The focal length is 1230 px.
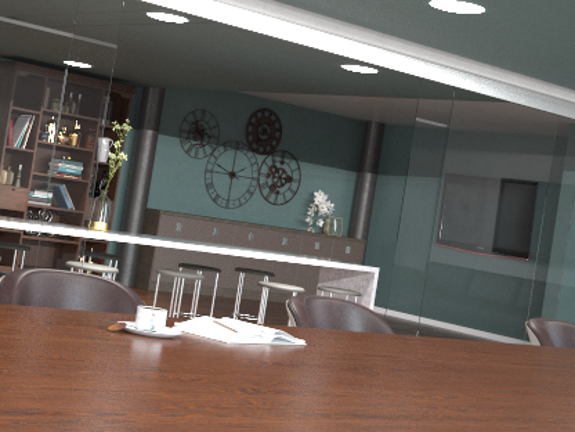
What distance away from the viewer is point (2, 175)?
531cm

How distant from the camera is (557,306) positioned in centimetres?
796

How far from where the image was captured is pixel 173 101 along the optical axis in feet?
42.4

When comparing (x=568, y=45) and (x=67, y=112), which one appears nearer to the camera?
(x=67, y=112)

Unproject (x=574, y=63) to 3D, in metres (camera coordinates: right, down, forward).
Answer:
(1.53, -0.82, 6.56)

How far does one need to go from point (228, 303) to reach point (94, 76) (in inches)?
274

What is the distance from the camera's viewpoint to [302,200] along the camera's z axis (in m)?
14.2

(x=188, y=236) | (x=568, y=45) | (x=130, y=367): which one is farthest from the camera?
(x=188, y=236)

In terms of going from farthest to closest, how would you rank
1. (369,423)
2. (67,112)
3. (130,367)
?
(67,112)
(130,367)
(369,423)

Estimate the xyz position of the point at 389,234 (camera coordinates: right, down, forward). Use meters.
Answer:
(1.20, 0.22, 14.49)

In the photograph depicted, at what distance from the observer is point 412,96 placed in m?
9.41

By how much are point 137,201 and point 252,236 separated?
144cm

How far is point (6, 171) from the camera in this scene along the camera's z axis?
5.33m

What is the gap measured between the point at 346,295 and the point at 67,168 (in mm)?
3917

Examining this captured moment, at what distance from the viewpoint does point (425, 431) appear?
196 centimetres

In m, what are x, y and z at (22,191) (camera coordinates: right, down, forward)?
(-1.17, -0.11, 5.39)

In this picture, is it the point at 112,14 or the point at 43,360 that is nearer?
the point at 43,360

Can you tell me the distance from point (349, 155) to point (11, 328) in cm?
1235

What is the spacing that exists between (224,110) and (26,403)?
11.8 m

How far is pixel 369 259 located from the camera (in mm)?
14677

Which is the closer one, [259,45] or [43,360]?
[43,360]

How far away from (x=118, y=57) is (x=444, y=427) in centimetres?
820

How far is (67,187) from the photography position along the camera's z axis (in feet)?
18.2
